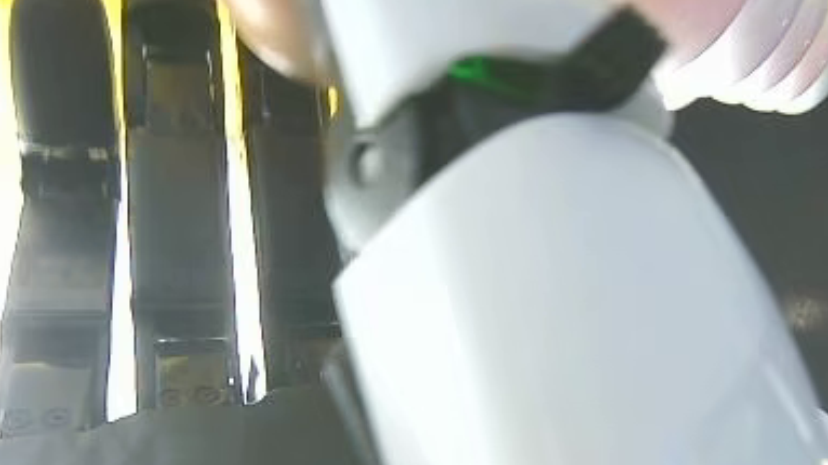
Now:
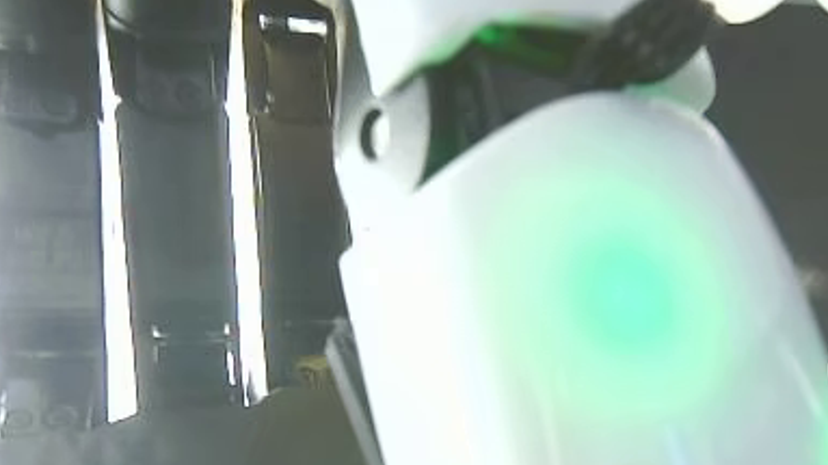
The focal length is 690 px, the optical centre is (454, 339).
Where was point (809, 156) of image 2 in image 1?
[771, 203]
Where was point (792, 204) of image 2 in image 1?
[759, 250]
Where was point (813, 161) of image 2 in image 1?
[775, 207]
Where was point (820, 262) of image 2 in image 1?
[793, 303]
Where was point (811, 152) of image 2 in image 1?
[772, 199]
